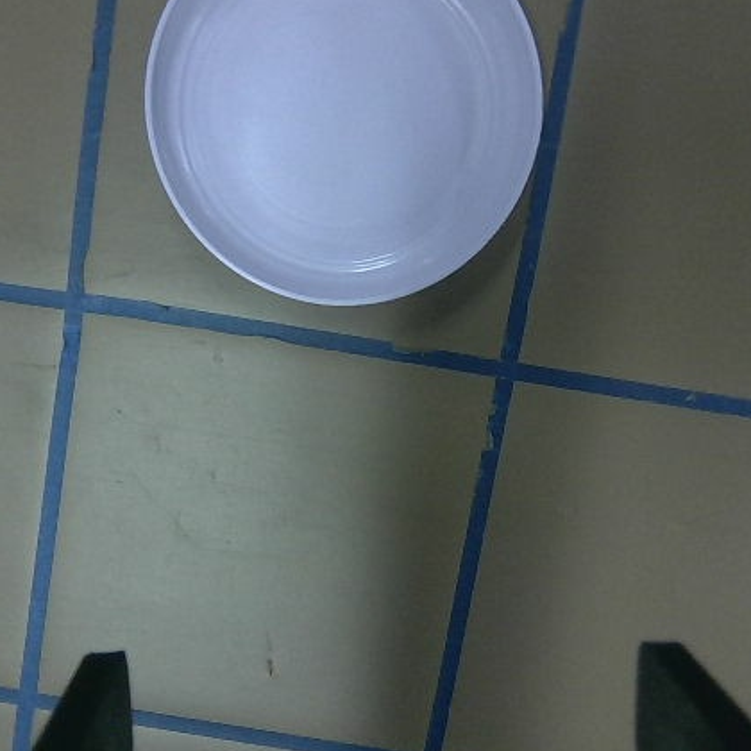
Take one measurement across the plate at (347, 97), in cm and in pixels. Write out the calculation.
Physical size ≈ 20.3 cm
Opposite edges: (147, 120), (540, 120)
Size in pixels = 540 − 147 = 393 px
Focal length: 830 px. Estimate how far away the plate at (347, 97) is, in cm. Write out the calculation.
Depth = focal length × physical size / size in pixels = 830 × 20.3 / 393 = 42.9 cm
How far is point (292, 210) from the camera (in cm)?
44.7
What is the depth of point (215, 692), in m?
0.491
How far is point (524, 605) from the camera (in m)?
0.481
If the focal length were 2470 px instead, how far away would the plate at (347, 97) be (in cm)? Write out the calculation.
Depth = focal length × physical size / size in pixels = 2470 × 20.3 / 393 = 127.6 cm
